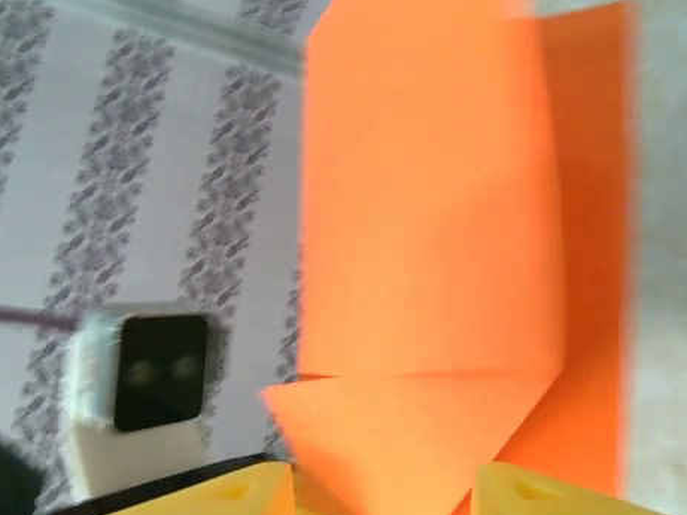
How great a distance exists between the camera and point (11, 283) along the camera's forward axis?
2.100ft

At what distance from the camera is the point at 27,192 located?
2.161 feet

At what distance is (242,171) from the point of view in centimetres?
74.0

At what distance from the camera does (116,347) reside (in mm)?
179

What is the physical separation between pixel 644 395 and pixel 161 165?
22.87 inches

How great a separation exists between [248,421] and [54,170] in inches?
14.17

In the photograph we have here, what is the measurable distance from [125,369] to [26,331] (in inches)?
20.86

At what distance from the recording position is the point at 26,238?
652mm

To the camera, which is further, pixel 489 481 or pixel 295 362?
pixel 295 362

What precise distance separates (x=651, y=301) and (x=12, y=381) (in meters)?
0.61

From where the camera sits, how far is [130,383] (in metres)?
0.18

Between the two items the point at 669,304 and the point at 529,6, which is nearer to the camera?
the point at 669,304

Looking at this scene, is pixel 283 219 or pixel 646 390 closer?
pixel 646 390

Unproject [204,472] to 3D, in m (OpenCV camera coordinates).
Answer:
(-0.048, 0.075, 0.206)

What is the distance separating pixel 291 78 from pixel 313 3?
12.0 cm

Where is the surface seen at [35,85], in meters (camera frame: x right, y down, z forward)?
(-0.345, -0.193, 0.678)

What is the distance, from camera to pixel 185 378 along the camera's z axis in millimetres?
198

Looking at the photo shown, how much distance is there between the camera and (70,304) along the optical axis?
2.152 feet

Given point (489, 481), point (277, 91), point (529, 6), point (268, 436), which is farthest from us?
point (277, 91)

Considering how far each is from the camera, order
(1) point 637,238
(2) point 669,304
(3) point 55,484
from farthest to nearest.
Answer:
(3) point 55,484
(1) point 637,238
(2) point 669,304

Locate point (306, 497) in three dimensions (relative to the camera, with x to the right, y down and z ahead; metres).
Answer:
(-0.011, 0.072, 0.175)

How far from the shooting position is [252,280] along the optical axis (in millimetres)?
725

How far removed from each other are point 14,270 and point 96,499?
536mm
